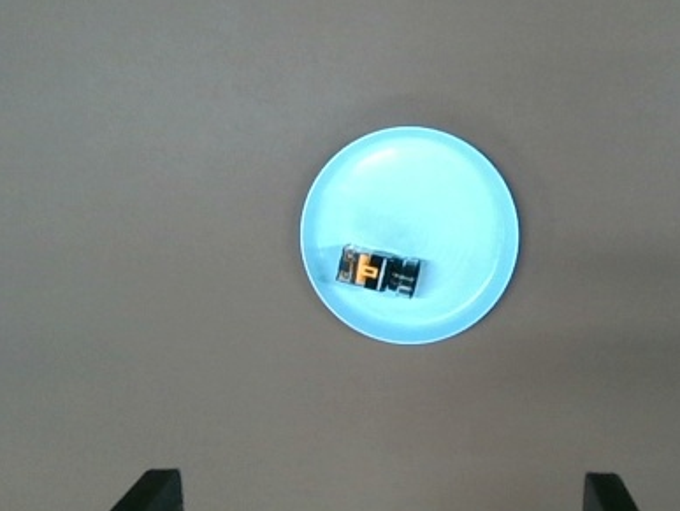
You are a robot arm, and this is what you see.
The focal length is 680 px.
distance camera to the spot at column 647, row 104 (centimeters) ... 54.1
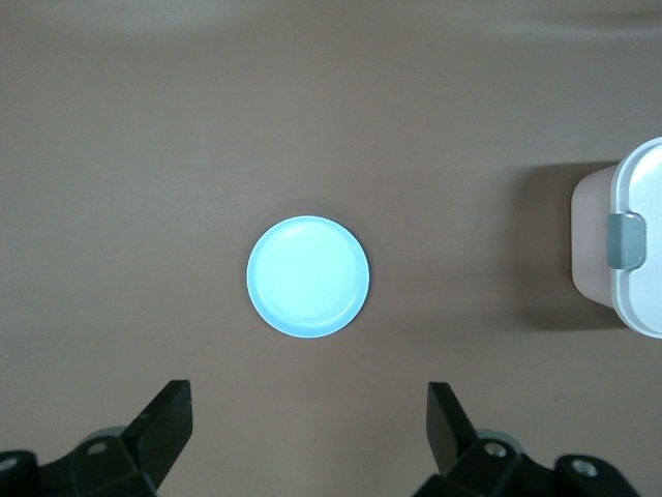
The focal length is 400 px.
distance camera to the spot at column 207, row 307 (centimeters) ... 62.9
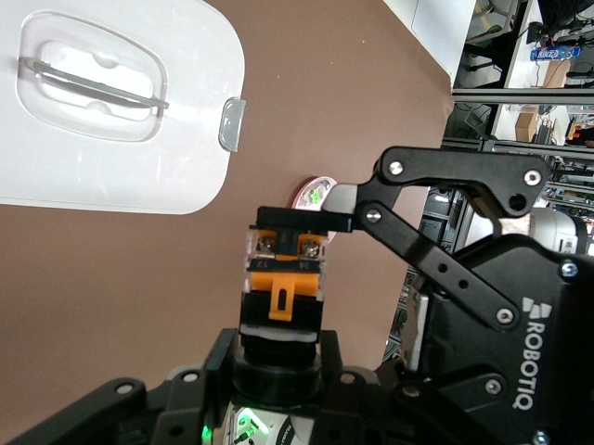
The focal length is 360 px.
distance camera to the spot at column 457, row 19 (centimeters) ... 115.4
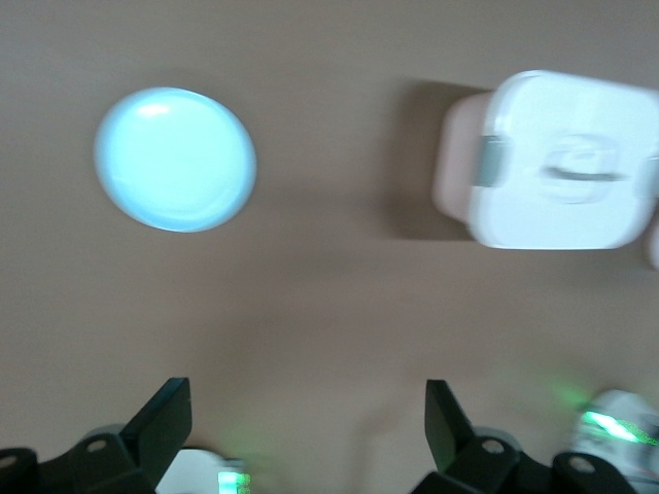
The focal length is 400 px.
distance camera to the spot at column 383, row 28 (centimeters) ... 57.3
